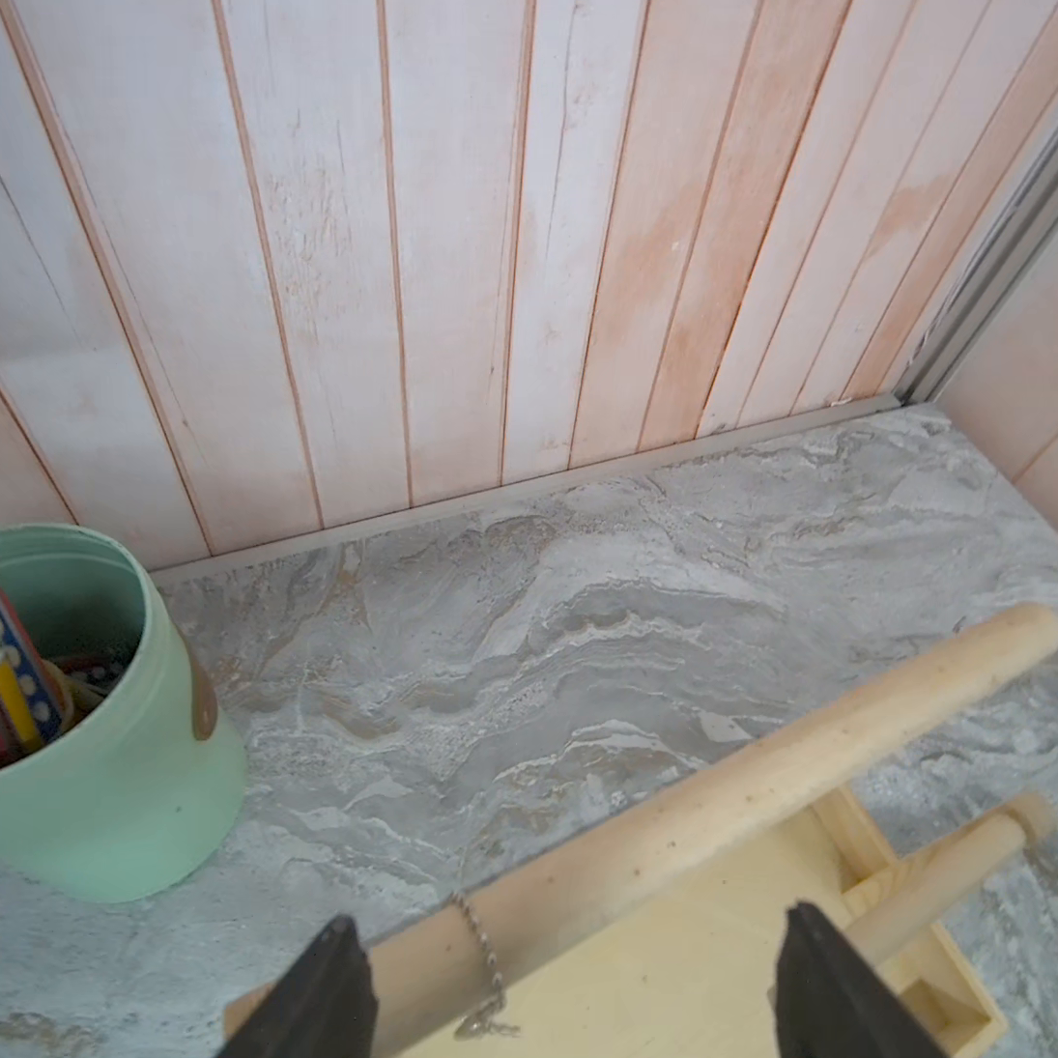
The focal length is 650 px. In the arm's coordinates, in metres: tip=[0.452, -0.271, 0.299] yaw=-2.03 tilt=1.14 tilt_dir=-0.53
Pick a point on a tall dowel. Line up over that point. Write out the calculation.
Tall dowel: pixel (554, 901)
Spot straight below the gripper: (542, 978)
Offset right in the image ≈ 0.002 m
Offset up in the image ≈ 0.012 m
Image right, in the arm's axes = (cos(yaw), sin(yaw)) = (cos(-2.03), sin(-2.03)) = (-0.443, -0.896)
Image up, in the arm's axes = (-sin(yaw), cos(yaw)) = (0.896, -0.443)
Move = offset right · image right + offset up · image up = 0.002 · (-0.443, -0.896) + 0.012 · (0.896, -0.443) = (0.010, -0.007) m
Goal = tip + move = (0.452, -0.271) + (0.010, -0.007) = (0.462, -0.278) m
Length of the move = √(0.010² + (-0.007)²) = 0.012 m
Lined up before the move (within 0.02 m)? 0.012 < 0.02, so yes
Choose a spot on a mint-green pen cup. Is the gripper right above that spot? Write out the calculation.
Mint-green pen cup: pixel (116, 809)
Spot straight below the gripper: (542, 978)
Offset right in the image ≈ -0.155 m
Offset up in the image ≈ 0.070 m
Image right, in the arm's axes = (cos(yaw), sin(yaw)) = (cos(-2.03), sin(-2.03)) = (-0.443, -0.896)
Image up, in the arm's axes = (-sin(yaw), cos(yaw)) = (0.896, -0.443)
Move = offset right · image right + offset up · image up = -0.155 · (-0.443, -0.896) + 0.070 · (0.896, -0.443) = (0.131, 0.108) m
Goal = tip + move = (0.452, -0.271) + (0.131, 0.108) = (0.583, -0.163) m
Length of the move = √(0.131² + 0.108²) = 0.170 m
Lined up (within 0.02 m)? 0.170 ≥ 0.02, so no
